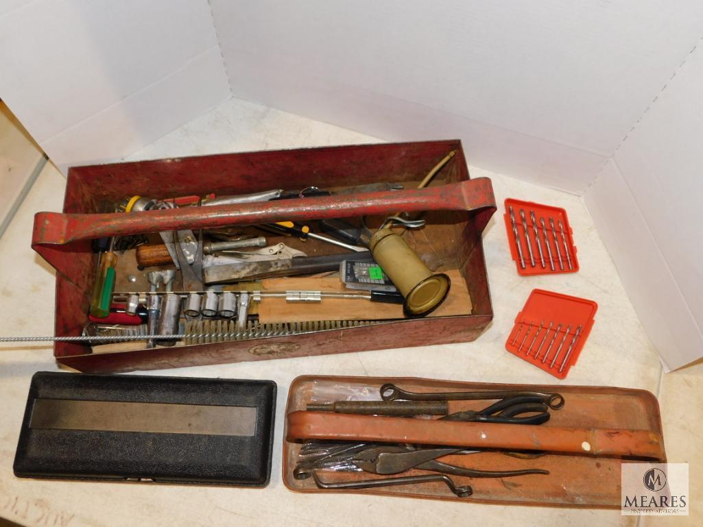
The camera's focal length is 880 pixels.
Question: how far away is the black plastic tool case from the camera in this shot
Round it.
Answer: The distance from the camera to the black plastic tool case comes out to 91 centimetres.

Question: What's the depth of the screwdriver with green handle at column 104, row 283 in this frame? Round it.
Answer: The estimated depth of the screwdriver with green handle at column 104, row 283 from the camera is 95 centimetres.

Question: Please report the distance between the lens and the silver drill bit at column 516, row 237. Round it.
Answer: Looking through the camera, the silver drill bit at column 516, row 237 is about 103 centimetres away.

